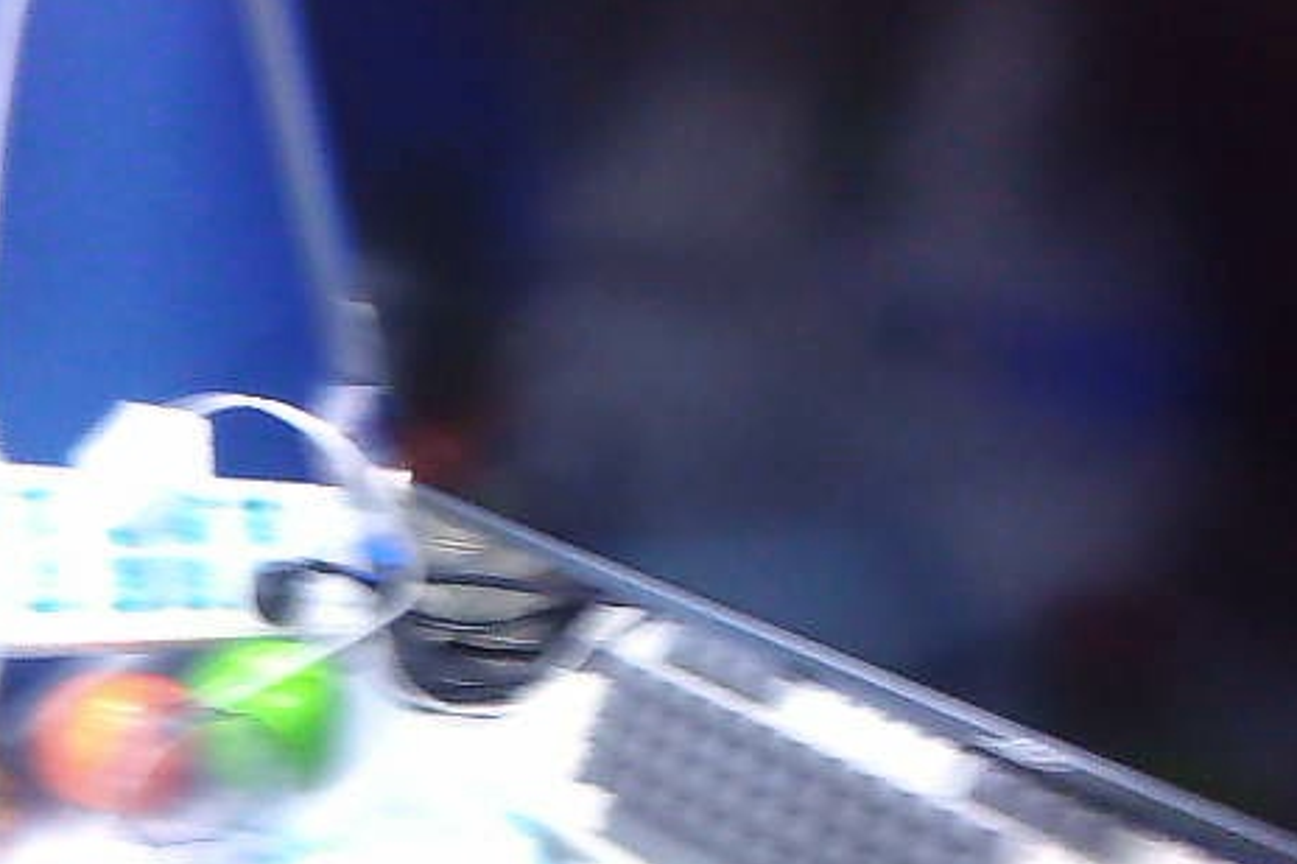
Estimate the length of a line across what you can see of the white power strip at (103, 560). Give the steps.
Real span ≈ 9.6 cm
Edge pixels: (103, 471), (103, 647)
Span in pixels = 647 - 471 = 176 px
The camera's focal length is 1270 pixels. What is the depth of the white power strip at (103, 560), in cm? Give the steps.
Distance from the camera = focal length × real span / span in pixels = 1270 × 9.6 / 176 = 69.3 cm
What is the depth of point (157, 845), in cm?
66.8
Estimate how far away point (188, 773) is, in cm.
65.7
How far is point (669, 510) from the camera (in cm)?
49.5
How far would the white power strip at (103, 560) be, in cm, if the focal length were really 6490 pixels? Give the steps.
Distance from the camera = focal length × real span / span in pixels = 6490 × 9.6 / 176 = 354.0 cm
